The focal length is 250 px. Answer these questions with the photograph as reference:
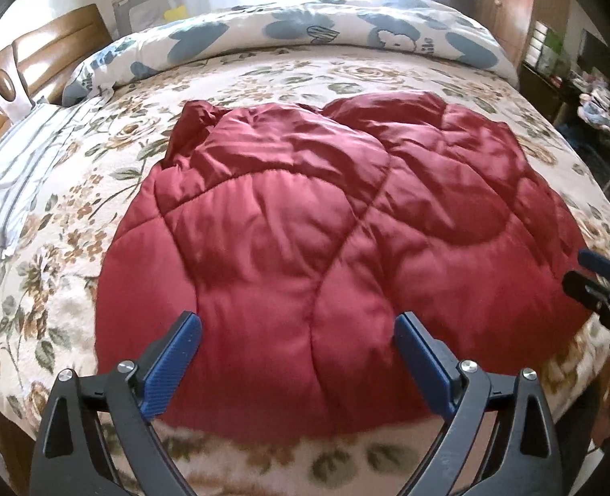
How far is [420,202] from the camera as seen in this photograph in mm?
144

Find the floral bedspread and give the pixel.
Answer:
(67, 230)

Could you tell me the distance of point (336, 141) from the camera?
17.7cm

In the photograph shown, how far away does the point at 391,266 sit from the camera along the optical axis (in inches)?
4.98

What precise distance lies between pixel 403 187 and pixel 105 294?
0.210 metres

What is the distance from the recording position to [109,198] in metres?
0.299

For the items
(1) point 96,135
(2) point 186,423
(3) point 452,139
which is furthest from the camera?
(1) point 96,135

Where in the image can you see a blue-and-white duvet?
(348, 29)

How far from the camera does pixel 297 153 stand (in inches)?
6.91

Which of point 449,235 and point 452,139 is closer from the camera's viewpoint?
point 449,235

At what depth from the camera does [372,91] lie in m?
0.435

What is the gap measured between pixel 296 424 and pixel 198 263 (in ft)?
0.340

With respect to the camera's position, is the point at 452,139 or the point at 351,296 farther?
the point at 452,139

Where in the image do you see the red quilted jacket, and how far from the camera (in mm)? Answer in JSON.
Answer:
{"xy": [328, 238], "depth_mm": 135}

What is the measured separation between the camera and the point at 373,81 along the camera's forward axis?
18.27 inches

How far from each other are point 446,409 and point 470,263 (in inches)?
3.67

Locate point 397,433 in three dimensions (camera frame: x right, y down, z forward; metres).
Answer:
(0.075, 0.146, 0.146)

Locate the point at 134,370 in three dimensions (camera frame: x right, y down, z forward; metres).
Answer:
(-0.057, 0.042, 0.061)

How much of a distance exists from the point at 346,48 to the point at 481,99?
1.501 feet

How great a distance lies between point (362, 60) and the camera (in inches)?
21.51
